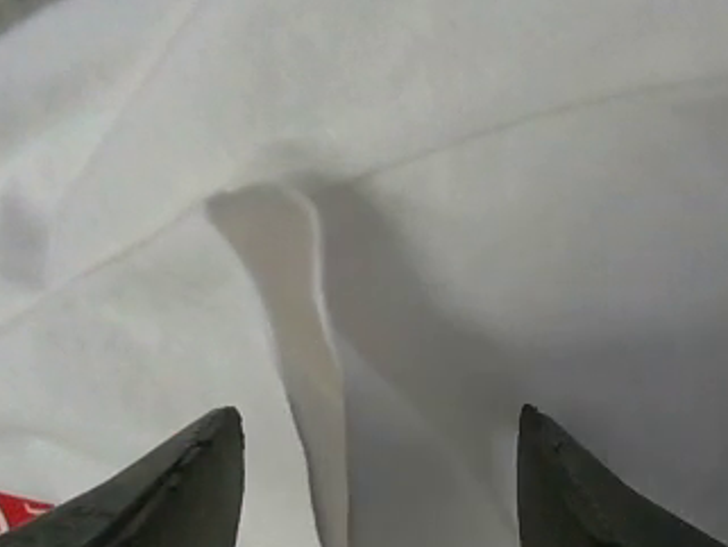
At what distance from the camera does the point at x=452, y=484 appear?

That's 6.7 inches.

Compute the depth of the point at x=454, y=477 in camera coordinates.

6.7 inches from the camera.

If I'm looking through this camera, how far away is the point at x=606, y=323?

Somewhere near 5.8 inches.

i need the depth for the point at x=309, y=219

It's about 6.6 inches away.

